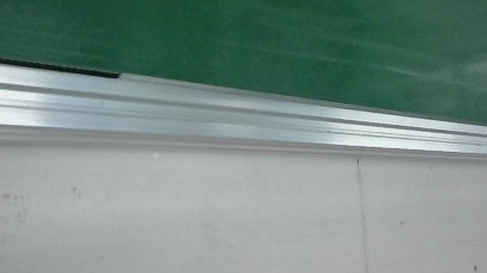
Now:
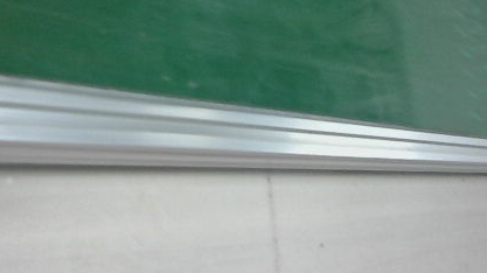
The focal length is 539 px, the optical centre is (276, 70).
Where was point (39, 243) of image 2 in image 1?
[179, 212]
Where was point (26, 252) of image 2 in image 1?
[169, 220]
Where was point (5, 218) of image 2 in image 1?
[153, 188]
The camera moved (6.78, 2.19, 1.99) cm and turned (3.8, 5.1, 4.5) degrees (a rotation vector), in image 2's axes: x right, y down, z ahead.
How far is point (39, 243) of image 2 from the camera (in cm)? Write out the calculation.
In image 1: (179, 212)
Lens distortion: small
Corrected for the turn = (179, 212) rotated by (-3.8, -5.1, -4.5) degrees = (139, 264)
Shift in x = 139 − 39 = 100 px
Pixels from centre = 139 − 276 = -137 px
Depth = (focal length × move right − pixels from centre × move ahead) / shift = (539 × 6.78 − (-137) × 1.99) / 100 = (3654.42 − (-272.63)) / 100 = 3927.05 / 100 = 39.3 cm
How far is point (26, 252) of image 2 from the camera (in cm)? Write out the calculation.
In image 1: (169, 220)
Lens distortion: small
Corrected for the turn = (169, 220) rotated by (-3.8, -5.1, -4.5) degrees = (129, 273)
Shift in x = 129 − 26 = 103 px
Pixels from centre = 129 − 276 = -147 px
Depth = (focal length × move right − pixels from centre × move ahead) / shift = (539 × 6.78 − (-147) × 1.99) / 103 = (3654.42 − (-292.53)) / 103 = 3946.95 / 103 = 38.3 cm
